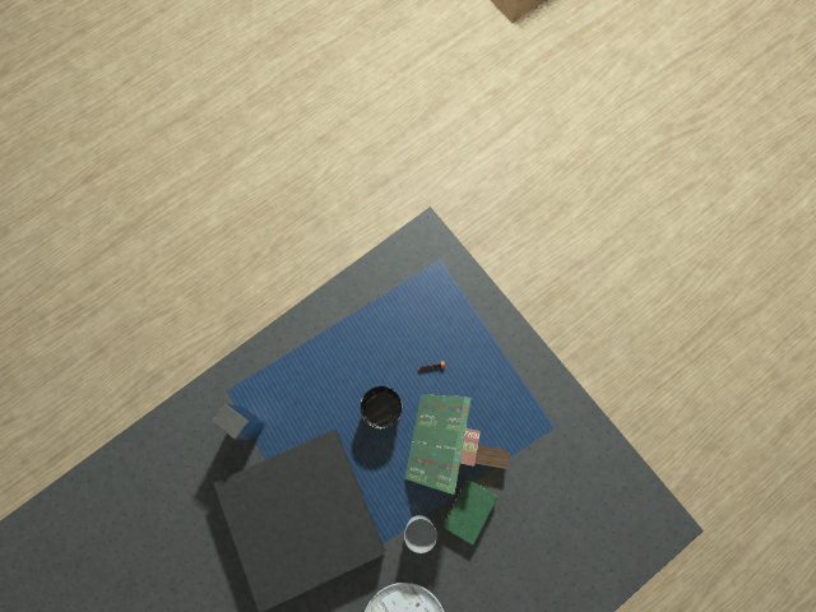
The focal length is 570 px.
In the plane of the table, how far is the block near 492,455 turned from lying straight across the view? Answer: 10°
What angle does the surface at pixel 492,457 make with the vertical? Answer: 90°
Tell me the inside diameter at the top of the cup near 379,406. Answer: 82 mm
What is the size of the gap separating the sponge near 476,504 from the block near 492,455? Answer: 33 mm
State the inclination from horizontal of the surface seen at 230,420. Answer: 1°
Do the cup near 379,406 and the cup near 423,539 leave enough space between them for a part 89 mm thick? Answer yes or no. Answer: yes
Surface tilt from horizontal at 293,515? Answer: 0°
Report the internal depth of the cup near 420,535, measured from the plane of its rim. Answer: 66 mm
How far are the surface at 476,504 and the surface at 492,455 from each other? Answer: 100 mm
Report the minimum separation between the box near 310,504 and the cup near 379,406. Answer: 63 mm
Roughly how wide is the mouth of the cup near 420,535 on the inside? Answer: 59 mm
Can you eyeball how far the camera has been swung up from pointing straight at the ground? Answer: 13°
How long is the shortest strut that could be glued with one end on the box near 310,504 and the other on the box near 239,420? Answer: 53 mm
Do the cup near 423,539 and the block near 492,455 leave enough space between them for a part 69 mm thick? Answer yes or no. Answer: yes
